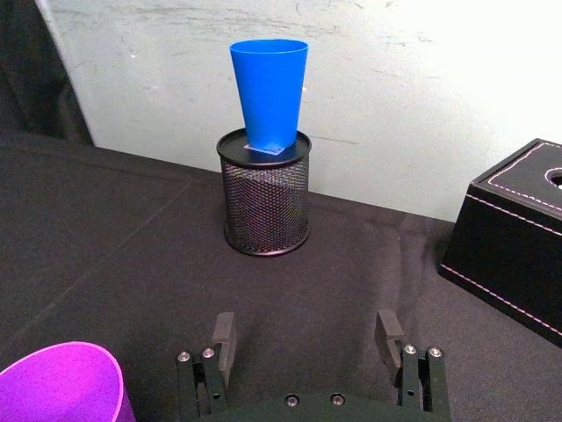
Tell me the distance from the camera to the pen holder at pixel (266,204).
29.4 cm, roughly.
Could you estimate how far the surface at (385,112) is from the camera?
It's roughly 58.7 cm from the lens.
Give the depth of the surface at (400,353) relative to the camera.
That's 14.1 cm.
